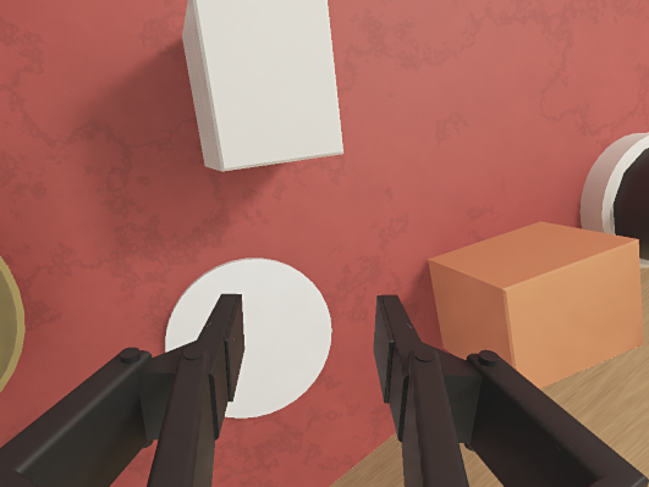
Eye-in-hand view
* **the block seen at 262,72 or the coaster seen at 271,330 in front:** the block
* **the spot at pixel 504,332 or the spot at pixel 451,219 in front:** the spot at pixel 504,332
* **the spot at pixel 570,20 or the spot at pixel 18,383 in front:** the spot at pixel 18,383
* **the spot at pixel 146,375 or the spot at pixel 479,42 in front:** the spot at pixel 146,375
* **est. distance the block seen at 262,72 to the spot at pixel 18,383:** 7.7 inches
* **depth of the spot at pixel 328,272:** 10.9 inches
